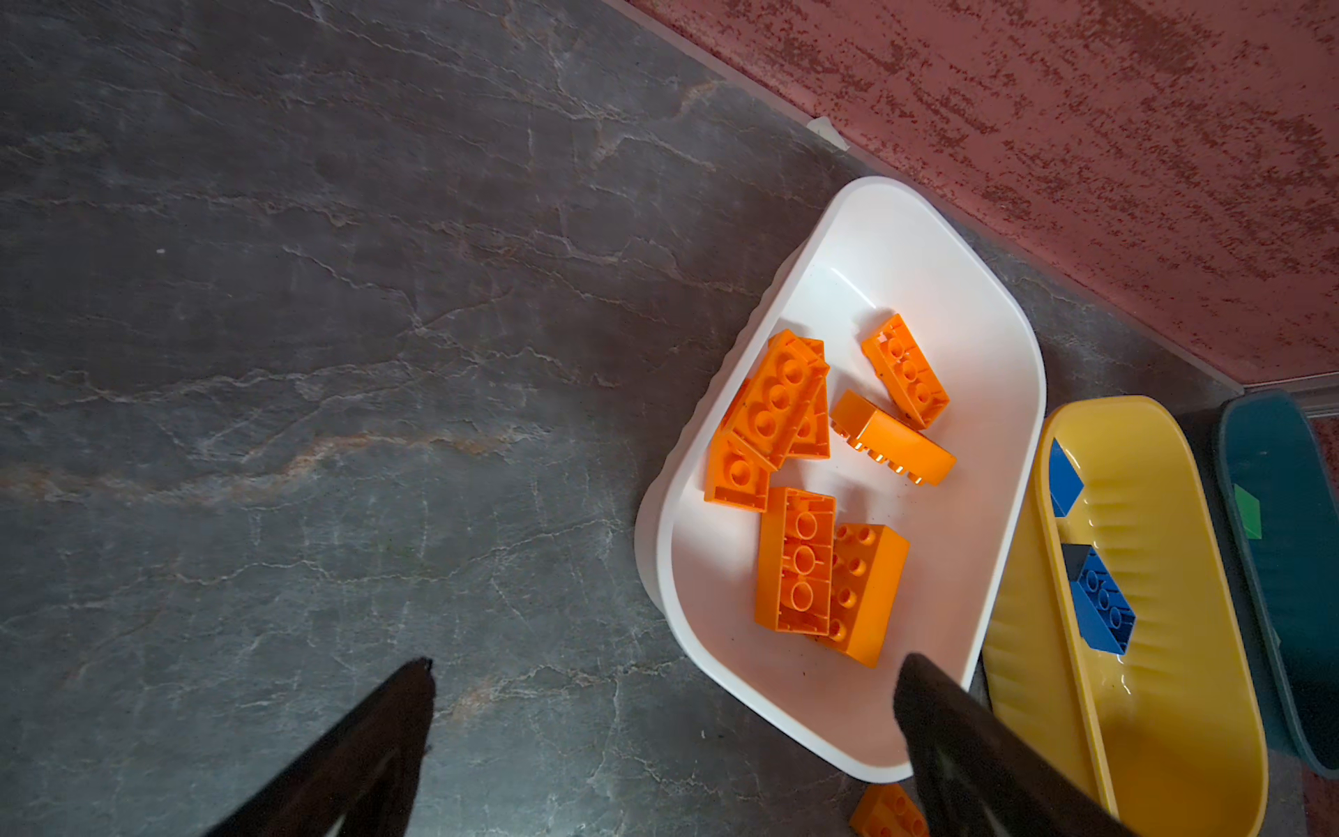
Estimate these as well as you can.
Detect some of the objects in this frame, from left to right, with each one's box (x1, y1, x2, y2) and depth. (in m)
1. white plastic bin: [635, 178, 1045, 783], 0.274 m
2. orange toy brick: [718, 330, 829, 471], 0.237 m
3. orange toy brick: [755, 488, 835, 637], 0.243 m
4. orange toy brick: [788, 338, 831, 460], 0.264 m
5. orange toy brick: [815, 524, 909, 668], 0.242 m
6. orange toy brick: [831, 391, 956, 485], 0.252 m
7. orange toy brick: [861, 315, 950, 430], 0.294 m
8. yellow plastic bin: [983, 397, 1268, 837], 0.320 m
9. blue toy brick: [1049, 440, 1084, 518], 0.305 m
10. blue toy brick: [1062, 545, 1136, 655], 0.317 m

